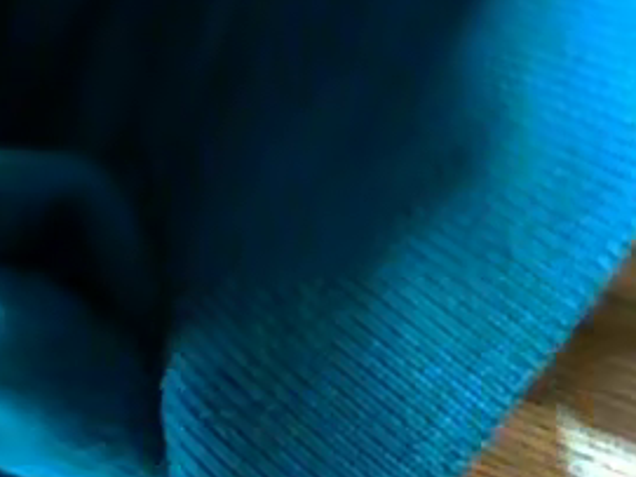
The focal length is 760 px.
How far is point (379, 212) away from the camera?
0.083 metres

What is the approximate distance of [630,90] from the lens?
0.076 metres

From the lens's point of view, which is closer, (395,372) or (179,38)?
(395,372)

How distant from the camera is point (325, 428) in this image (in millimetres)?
79

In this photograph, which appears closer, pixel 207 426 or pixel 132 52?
pixel 207 426

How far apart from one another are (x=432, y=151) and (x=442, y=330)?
19 mm

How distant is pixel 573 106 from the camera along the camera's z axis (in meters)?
0.078

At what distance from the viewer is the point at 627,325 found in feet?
0.305

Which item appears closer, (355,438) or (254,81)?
(355,438)

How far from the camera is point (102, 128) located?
10.8 cm

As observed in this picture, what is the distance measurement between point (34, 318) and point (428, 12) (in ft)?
0.179

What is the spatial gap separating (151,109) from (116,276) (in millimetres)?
30

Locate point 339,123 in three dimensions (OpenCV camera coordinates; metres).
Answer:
(0.003, -0.014, 0.090)

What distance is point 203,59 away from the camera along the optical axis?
0.104 metres

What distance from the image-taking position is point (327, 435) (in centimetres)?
7.9

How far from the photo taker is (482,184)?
0.080m

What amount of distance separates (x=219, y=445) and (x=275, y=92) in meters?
0.044

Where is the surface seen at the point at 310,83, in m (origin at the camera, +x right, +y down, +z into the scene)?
(-0.001, -0.019, 0.094)

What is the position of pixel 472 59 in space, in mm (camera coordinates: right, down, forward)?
(17, -20, 83)

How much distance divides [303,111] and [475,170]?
0.079ft

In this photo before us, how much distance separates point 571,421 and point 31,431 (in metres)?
0.068
